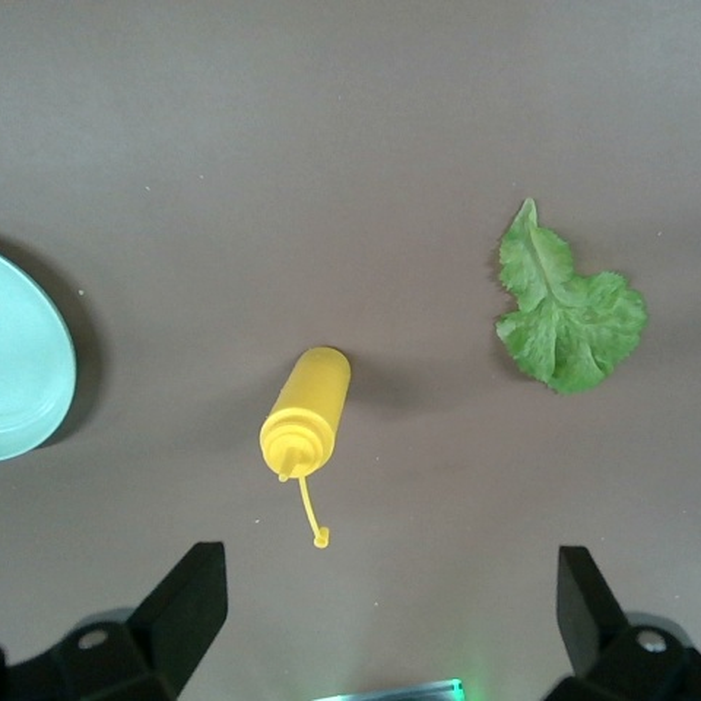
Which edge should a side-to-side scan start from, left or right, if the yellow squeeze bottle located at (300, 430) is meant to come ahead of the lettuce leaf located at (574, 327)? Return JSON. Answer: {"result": "left"}
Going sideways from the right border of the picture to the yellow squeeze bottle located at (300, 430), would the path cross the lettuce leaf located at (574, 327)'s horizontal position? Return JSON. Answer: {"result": "yes"}
